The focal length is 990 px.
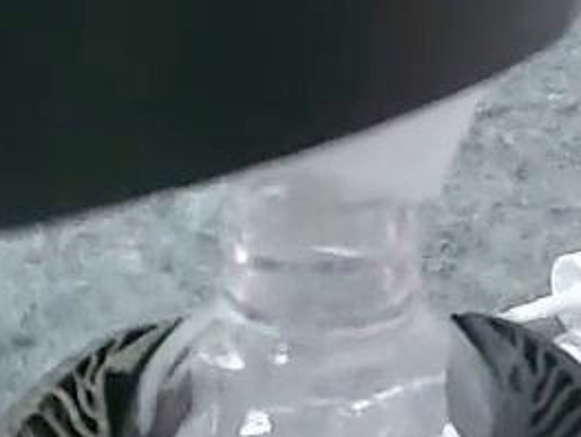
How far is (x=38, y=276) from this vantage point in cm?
26.2

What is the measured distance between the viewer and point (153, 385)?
0.105 m

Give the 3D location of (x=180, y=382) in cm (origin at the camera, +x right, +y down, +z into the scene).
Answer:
(-1.1, 1.7, 10.5)

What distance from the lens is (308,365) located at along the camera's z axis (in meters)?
0.098

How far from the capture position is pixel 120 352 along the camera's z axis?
0.363ft

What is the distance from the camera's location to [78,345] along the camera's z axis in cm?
25.1

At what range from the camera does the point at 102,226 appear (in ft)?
0.888

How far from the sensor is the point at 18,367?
0.812 feet

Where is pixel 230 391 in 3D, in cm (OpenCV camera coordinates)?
(-0.6, 1.7, 10.2)

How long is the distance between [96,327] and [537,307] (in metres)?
0.111

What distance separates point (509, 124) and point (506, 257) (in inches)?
1.86

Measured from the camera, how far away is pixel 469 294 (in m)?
0.259

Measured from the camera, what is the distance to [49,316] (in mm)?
255

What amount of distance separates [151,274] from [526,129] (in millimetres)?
117

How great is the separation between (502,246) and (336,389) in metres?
0.177

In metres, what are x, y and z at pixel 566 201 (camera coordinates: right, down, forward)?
(0.078, -0.004, 0.276)
